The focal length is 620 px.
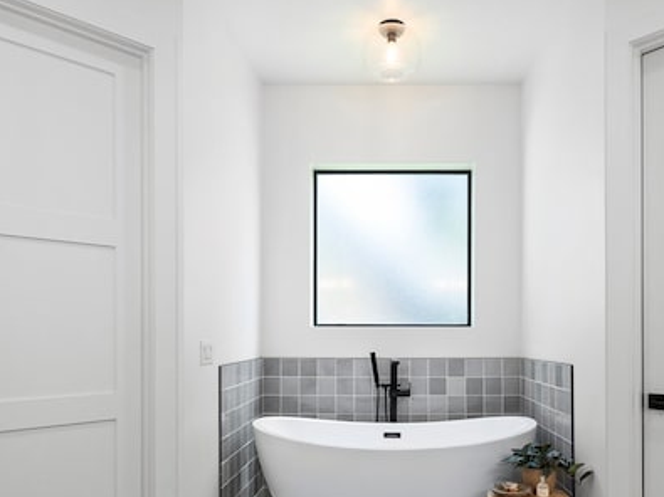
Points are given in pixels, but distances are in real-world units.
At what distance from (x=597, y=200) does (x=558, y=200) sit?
0.51 m

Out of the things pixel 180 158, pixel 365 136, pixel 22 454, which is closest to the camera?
pixel 22 454

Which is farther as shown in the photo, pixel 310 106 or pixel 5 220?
pixel 310 106

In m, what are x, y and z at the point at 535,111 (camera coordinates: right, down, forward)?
(1.15, -0.77, 3.42)

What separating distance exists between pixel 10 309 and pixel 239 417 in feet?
4.66

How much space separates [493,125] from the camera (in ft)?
12.5

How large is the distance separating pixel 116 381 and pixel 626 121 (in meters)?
2.18

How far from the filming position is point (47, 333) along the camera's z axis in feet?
7.21

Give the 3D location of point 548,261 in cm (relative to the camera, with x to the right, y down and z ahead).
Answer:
(112, 7, 309)

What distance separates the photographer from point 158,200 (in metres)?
2.43

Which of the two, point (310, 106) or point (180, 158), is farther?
point (310, 106)

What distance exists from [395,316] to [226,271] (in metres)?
1.26

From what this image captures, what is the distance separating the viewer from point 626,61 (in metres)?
2.33

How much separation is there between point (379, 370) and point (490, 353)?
691 mm

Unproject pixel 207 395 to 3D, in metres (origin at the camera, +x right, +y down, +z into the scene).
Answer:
(-0.54, 0.65, 2.75)

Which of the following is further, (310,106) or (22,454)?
(310,106)

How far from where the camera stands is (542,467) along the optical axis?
2589mm

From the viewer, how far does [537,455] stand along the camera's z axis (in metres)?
2.62

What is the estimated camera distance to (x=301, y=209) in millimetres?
3870

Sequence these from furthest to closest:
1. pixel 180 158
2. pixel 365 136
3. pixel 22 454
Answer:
pixel 365 136 > pixel 180 158 > pixel 22 454

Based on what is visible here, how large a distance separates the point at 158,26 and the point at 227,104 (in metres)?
0.73

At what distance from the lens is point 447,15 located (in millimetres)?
2981

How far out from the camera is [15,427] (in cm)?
210
